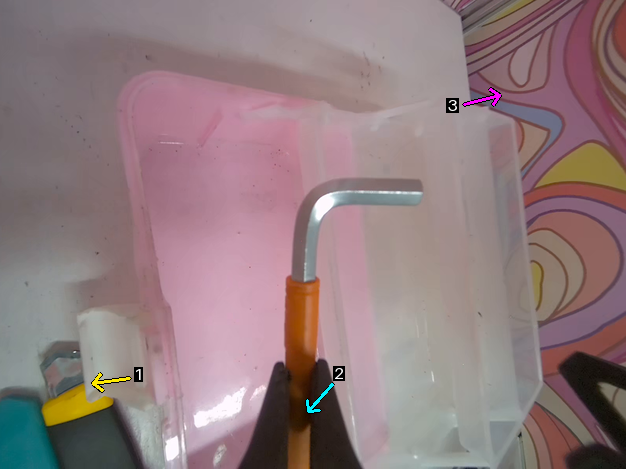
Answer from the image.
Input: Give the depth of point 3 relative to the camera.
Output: 55.5 cm
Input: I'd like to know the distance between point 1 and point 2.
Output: 14.8 cm
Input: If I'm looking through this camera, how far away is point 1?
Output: 14.2 cm
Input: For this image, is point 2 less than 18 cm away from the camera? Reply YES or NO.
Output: YES
